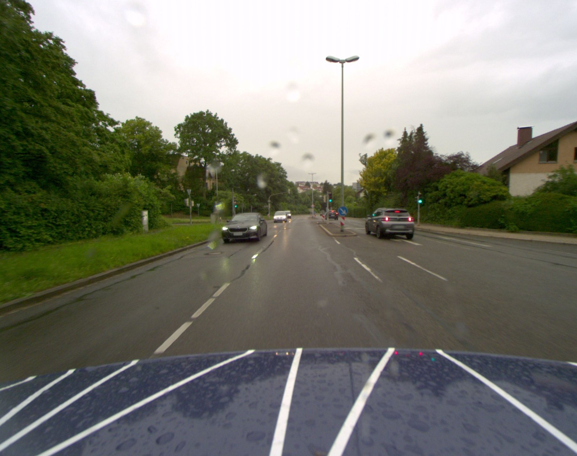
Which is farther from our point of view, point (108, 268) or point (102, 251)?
point (102, 251)

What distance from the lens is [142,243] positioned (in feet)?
33.8

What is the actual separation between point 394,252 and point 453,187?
1462 centimetres

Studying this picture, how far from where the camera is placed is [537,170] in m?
24.1

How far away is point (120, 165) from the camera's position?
27320 millimetres

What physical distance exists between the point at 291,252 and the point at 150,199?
13696mm

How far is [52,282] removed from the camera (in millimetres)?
5978

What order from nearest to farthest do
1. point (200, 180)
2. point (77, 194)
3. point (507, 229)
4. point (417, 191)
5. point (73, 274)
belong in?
point (73, 274) → point (77, 194) → point (507, 229) → point (417, 191) → point (200, 180)

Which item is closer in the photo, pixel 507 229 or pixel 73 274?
pixel 73 274

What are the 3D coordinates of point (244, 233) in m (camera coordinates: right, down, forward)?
(-2.13, 0.22, 13.52)

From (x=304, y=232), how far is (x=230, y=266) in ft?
36.8

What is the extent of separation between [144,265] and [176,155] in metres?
52.9

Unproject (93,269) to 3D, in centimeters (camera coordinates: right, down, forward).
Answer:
(-491, 103, 719)

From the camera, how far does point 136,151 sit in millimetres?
53608

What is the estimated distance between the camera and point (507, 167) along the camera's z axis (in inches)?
969

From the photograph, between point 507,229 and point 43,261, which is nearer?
point 43,261

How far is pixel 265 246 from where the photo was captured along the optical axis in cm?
1253

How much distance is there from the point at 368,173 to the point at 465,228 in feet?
76.6

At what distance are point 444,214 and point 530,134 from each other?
62.8 ft

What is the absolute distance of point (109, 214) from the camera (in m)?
15.1

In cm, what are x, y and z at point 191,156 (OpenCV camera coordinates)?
(-2183, -1617, 6176)

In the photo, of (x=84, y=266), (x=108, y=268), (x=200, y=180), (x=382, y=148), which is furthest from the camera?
(x=200, y=180)

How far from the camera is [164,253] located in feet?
33.6
